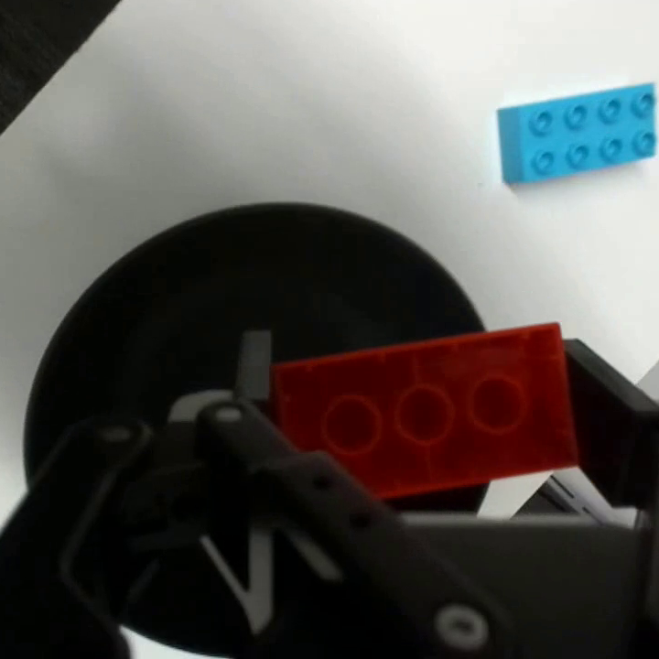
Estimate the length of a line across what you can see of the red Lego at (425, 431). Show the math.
Physical size ~ 3.4 cm
Edge pixels: (412, 343), (435, 491)
Apparent size = sqrt((435 - 412)**2 + (491 - 343)**2) = 150 px
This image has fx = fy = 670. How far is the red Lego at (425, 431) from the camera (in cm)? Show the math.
Distance = focal length * physical size / apparent size = 670 * 3.4 / 150 = 15.2 cm
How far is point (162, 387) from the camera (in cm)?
27.0
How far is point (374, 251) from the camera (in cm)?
24.5
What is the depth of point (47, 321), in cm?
27.5
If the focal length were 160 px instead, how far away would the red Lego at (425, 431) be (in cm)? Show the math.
Distance = focal length * physical size / apparent size = 160 * 3.4 / 150 = 3.6 cm
